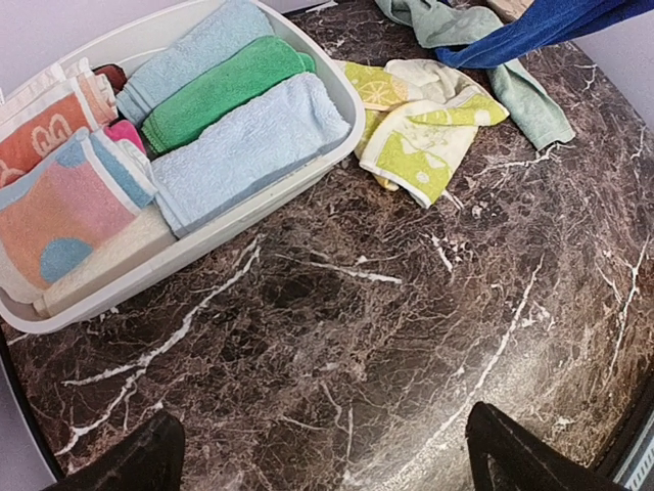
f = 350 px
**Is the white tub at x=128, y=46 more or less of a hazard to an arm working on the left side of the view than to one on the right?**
more

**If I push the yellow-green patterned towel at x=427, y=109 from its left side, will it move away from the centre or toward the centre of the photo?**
away from the centre

